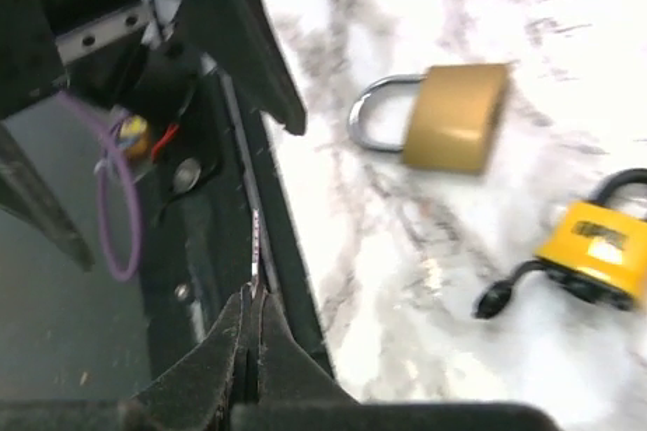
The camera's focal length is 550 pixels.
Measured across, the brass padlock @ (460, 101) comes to 6.2 centimetres.
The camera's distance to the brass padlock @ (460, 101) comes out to 31.6 centimetres.
